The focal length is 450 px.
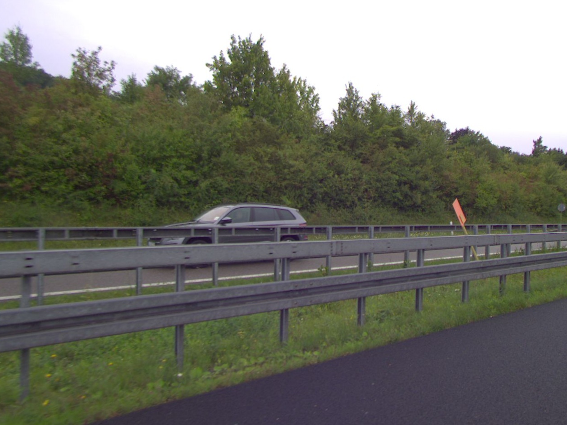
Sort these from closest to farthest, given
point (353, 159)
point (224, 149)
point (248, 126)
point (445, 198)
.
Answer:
point (224, 149) < point (248, 126) < point (353, 159) < point (445, 198)

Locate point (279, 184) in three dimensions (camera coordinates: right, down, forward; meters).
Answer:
(-0.17, -1.52, 25.84)

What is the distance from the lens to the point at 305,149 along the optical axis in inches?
1134

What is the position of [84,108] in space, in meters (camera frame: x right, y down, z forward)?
(-8.63, -4.39, 20.87)

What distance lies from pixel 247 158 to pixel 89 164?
7.61 metres

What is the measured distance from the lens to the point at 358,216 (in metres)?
28.7

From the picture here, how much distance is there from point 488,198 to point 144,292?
120 ft

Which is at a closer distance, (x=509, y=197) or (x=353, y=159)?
(x=353, y=159)

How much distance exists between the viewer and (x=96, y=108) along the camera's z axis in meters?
22.4

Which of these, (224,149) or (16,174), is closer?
(16,174)

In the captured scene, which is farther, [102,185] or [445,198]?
[445,198]

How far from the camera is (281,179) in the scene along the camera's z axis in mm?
26480

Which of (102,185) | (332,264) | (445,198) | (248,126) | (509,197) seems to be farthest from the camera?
(509,197)

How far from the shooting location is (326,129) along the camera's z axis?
31096 mm

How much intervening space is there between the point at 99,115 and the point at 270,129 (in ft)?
31.0

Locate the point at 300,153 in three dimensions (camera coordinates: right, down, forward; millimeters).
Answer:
(1106, -3557, 28219)

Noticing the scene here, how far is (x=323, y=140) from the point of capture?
102ft

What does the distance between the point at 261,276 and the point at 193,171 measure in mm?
14781

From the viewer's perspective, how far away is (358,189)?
2915 cm

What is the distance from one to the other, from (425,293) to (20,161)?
55.5ft

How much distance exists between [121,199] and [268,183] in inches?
310

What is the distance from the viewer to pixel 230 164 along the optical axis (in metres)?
23.9

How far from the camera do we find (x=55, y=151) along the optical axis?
66.2 ft
